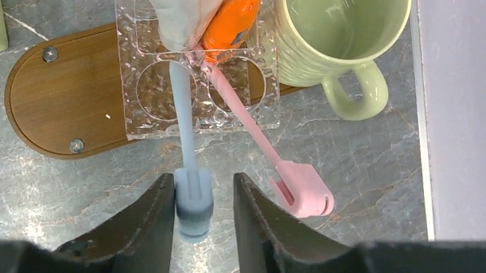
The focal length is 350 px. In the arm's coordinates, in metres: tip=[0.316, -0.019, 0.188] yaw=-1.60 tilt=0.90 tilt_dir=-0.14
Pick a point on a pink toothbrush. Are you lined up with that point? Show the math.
Pink toothbrush: pixel (304, 188)
Where the gripper would land if lowered straight down: (204, 178)
Gap right in the image: about 0.039 m
Gap up in the image: about -0.003 m
Image right, in the arm's axes = (cos(yaw), sin(yaw)) = (cos(-1.60), sin(-1.60)) = (-0.029, -1.000)
Image up, in the arm's axes = (-sin(yaw), cos(yaw)) = (1.000, -0.029)
Move = gap right * image right + gap up * image up = 0.039 * (-0.029, -1.000) + (-0.003) * (1.000, -0.029) = (-0.004, -0.039) m
Target = tip + move = (0.316, -0.019) + (-0.004, -0.039) = (0.312, -0.058) m
Length of the move = sqrt((-0.004)^2 + (-0.039)^2) = 0.039 m
Lined up (within 0.02 m)? 0.039 >= 0.02, so no
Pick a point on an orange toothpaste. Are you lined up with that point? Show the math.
Orange toothpaste: pixel (239, 6)
Where the gripper would land if lowered straight down: (204, 178)
Gap right in the image: about 0.022 m
Gap up in the image: about 0.086 m
Image right, in the arm's axes = (cos(yaw), sin(yaw)) = (cos(-1.60), sin(-1.60)) = (-0.029, -1.000)
Image up, in the arm's axes = (-sin(yaw), cos(yaw)) = (1.000, -0.029)
Move = gap right * image right + gap up * image up = 0.022 * (-0.029, -1.000) + 0.086 * (1.000, -0.029) = (0.085, -0.024) m
Target = tip + move = (0.316, -0.019) + (0.085, -0.024) = (0.401, -0.043) m
Length of the move = sqrt(0.085^2 + (-0.024)^2) = 0.088 m
Lined up (within 0.02 m)? 0.088 >= 0.02, so no
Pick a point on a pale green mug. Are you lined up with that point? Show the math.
Pale green mug: pixel (335, 18)
Where the gripper would land if lowered straight down: (204, 178)
Gap right in the image: about 0.134 m
Gap up in the image: about 0.125 m
Image right, in the arm's axes = (cos(yaw), sin(yaw)) = (cos(-1.60), sin(-1.60)) = (-0.029, -1.000)
Image up, in the arm's axes = (-sin(yaw), cos(yaw)) = (1.000, -0.029)
Move = gap right * image right + gap up * image up = 0.134 * (-0.029, -1.000) + 0.125 * (1.000, -0.029) = (0.121, -0.138) m
Target = tip + move = (0.316, -0.019) + (0.121, -0.138) = (0.437, -0.157) m
Length of the move = sqrt(0.121^2 + (-0.138)^2) = 0.184 m
Lined up (within 0.02 m)? 0.184 >= 0.02, so no
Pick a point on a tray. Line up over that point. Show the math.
Tray: pixel (73, 102)
Where the gripper would land if lowered straight down: (204, 178)
Gap right in the image: about -0.090 m
Gap up in the image: about 0.048 m
Image right, in the arm's axes = (cos(yaw), sin(yaw)) = (cos(-1.60), sin(-1.60)) = (-0.029, -1.000)
Image up, in the arm's axes = (-sin(yaw), cos(yaw)) = (1.000, -0.029)
Move = gap right * image right + gap up * image up = -0.090 * (-0.029, -1.000) + 0.048 * (1.000, -0.029) = (0.051, 0.089) m
Target = tip + move = (0.316, -0.019) + (0.051, 0.089) = (0.367, 0.070) m
Length of the move = sqrt(0.051^2 + 0.089^2) = 0.103 m
Lined up to begin with (within 0.02 m)? 0.103 >= 0.02, so no
